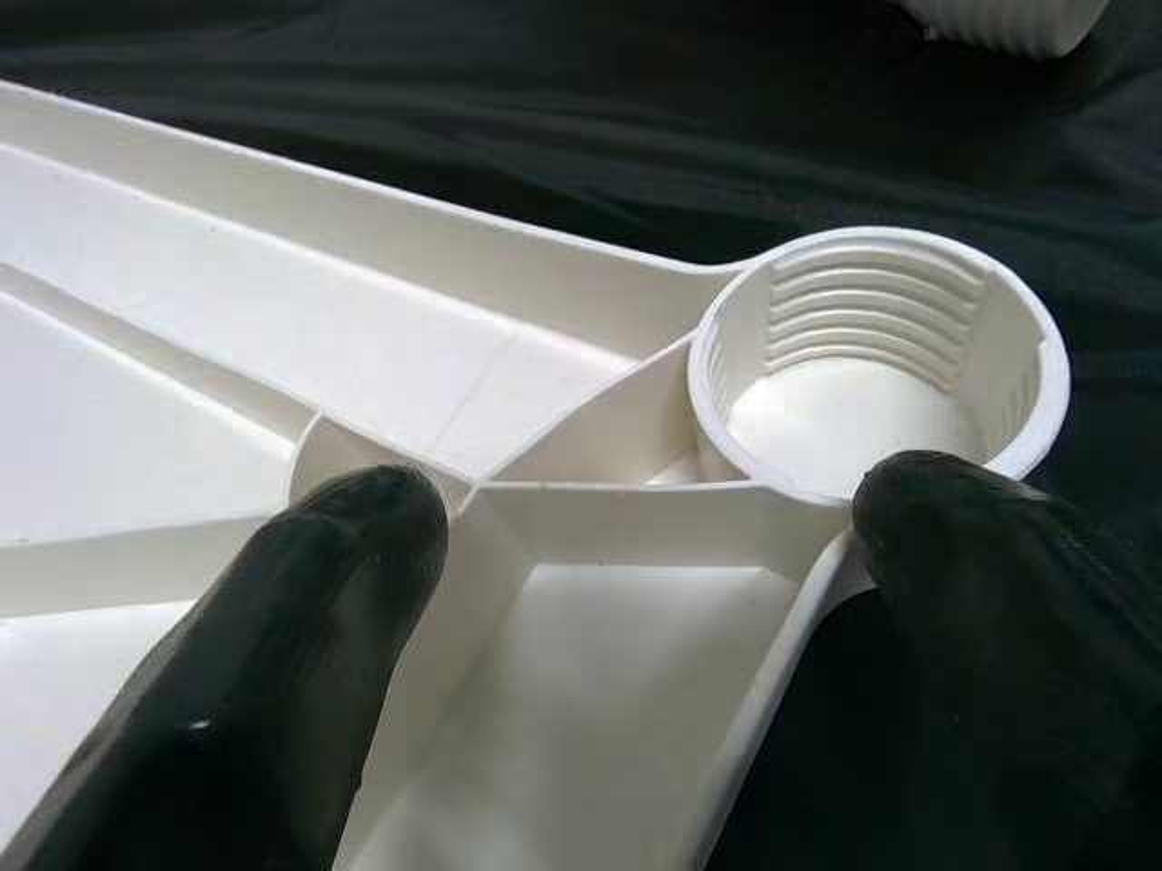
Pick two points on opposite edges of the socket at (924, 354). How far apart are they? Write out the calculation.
True size: about 5.6 cm
Edge pixels: (688, 382), (1061, 339)
Size in pixels = sqrt((1061 - 688)^2 + (382 - 339)^2) = 375 px
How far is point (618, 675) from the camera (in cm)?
12.5
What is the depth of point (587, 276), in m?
0.17
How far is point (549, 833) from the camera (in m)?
0.11
